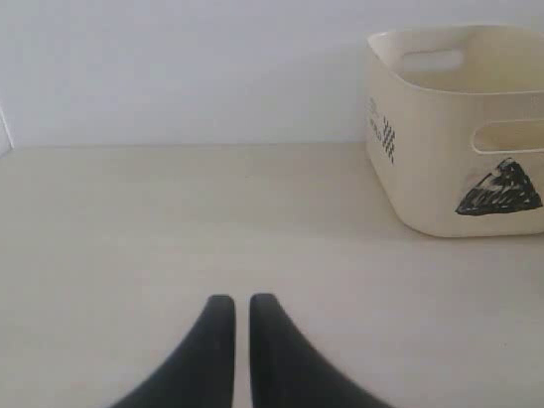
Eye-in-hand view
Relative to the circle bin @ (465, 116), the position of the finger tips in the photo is lower.
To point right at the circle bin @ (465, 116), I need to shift 16.7 cm to the right and 1.1 cm up.
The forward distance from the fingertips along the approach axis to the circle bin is 27.6 cm.
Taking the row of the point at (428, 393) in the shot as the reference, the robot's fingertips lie above it.
